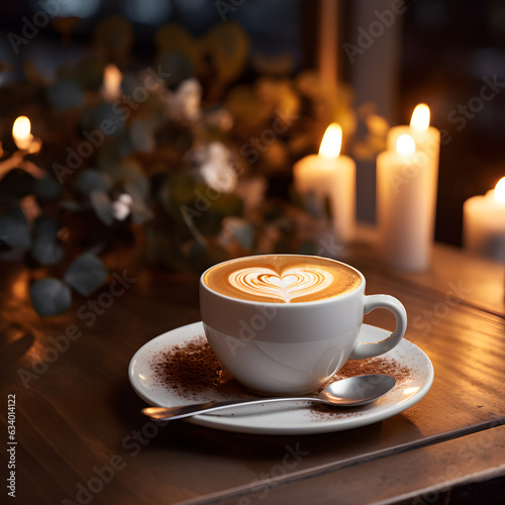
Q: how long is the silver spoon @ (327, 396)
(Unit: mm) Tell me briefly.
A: Physically, the silver spoon @ (327, 396) is about 131 mm in length.
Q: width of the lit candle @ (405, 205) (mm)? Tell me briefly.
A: The width of the lit candle @ (405, 205) is 49 mm.
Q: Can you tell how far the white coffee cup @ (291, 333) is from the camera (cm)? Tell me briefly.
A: The white coffee cup @ (291, 333) is at a depth of 49.2 cm.
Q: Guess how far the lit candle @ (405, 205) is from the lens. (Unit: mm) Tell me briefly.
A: The estimated depth of the lit candle @ (405, 205) from the camera is 810 mm.
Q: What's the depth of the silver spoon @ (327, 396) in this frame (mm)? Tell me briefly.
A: The silver spoon @ (327, 396) sits 502 mm from the camera.
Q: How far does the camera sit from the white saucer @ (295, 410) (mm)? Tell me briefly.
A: Measured from the camera, the white saucer @ (295, 410) is 495 mm away.
